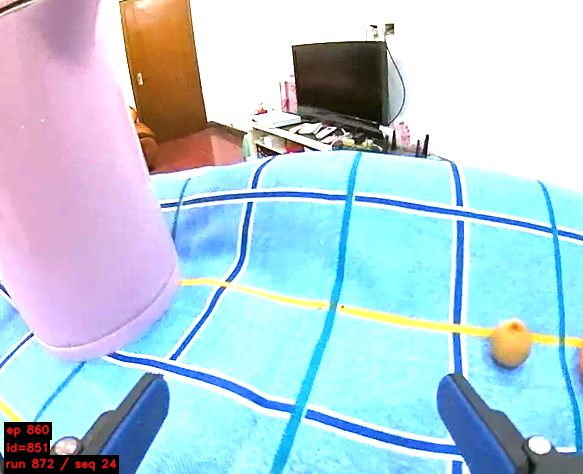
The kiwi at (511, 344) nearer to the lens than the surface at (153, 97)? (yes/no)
yes
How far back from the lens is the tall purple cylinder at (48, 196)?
about 0.138 m
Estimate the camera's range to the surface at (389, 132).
about 1.414 m
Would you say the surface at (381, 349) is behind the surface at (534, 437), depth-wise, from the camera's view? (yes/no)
yes
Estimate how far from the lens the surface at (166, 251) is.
about 0.226 m
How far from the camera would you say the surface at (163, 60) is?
about 3.414 m
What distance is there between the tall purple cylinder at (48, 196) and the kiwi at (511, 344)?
about 0.262 m
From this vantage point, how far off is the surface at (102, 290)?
about 0.173 m
